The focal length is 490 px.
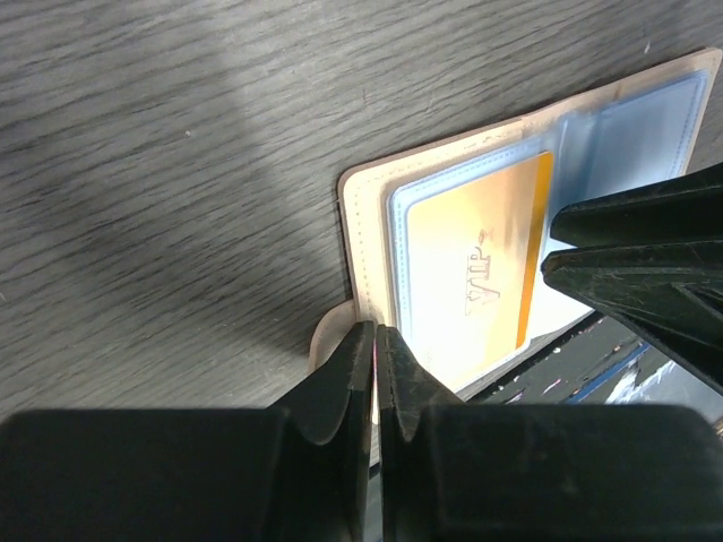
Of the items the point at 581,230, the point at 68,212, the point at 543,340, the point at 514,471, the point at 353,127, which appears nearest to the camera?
the point at 514,471

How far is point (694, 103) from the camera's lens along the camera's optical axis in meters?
0.180

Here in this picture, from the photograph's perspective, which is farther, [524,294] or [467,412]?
[524,294]

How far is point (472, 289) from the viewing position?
0.163m

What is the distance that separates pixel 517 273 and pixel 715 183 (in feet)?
0.211

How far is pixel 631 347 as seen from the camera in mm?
290

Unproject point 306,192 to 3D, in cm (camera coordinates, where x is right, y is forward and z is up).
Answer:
(-1.3, 11.8, 1.9)

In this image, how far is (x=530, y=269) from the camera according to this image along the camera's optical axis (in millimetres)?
175

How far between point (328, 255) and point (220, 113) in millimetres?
47

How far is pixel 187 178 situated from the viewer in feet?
0.336

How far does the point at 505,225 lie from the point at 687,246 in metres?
0.051

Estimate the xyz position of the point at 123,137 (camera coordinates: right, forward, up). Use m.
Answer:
(-0.044, 0.093, 0.025)

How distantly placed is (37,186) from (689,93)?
0.677 ft

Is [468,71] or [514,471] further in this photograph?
[468,71]

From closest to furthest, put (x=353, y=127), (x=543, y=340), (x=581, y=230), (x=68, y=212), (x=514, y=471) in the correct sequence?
(x=514, y=471), (x=68, y=212), (x=353, y=127), (x=581, y=230), (x=543, y=340)

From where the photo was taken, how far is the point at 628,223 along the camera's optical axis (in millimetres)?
153

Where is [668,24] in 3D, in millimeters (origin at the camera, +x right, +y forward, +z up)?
(101, 155, 81)

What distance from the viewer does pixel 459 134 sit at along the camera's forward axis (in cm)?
13.4

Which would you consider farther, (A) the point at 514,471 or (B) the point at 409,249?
(B) the point at 409,249

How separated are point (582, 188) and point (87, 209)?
0.150 meters

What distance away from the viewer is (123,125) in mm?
91

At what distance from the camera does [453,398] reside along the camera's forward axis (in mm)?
89

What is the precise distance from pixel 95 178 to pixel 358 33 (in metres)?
0.061
